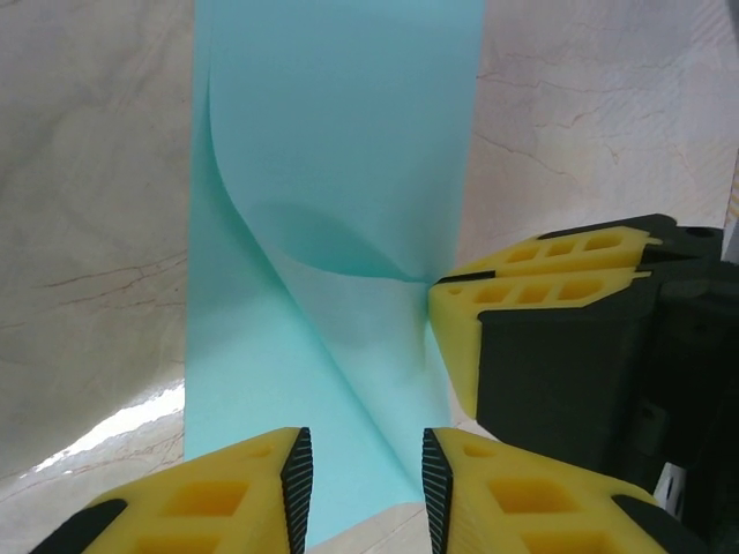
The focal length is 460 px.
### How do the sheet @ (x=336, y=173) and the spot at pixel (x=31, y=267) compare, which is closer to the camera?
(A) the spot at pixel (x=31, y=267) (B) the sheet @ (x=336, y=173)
A

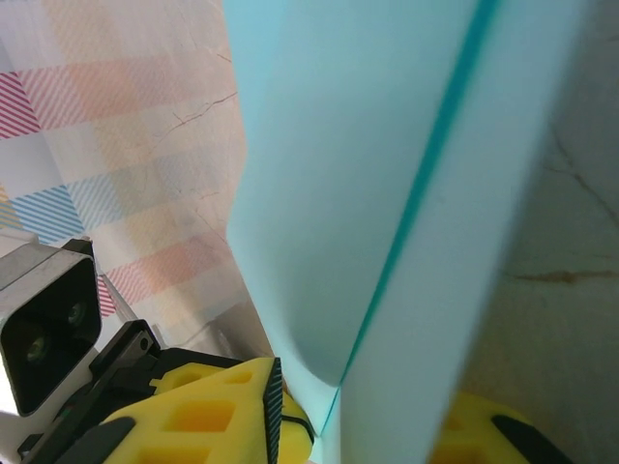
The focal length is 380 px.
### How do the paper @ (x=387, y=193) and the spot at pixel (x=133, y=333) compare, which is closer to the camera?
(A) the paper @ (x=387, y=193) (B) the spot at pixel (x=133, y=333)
A

